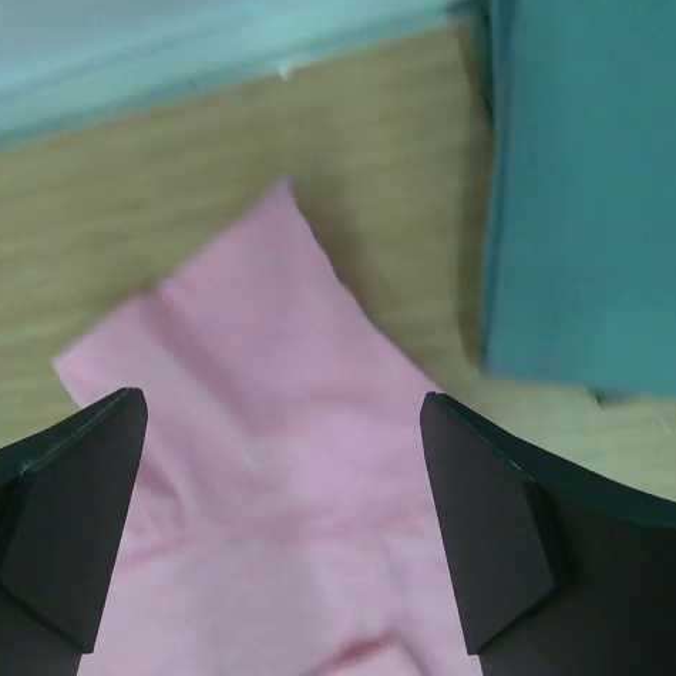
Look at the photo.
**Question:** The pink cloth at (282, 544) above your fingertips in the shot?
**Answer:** no

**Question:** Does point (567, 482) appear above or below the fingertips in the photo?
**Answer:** below

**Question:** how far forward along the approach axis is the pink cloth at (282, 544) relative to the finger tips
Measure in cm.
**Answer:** 2.5 cm

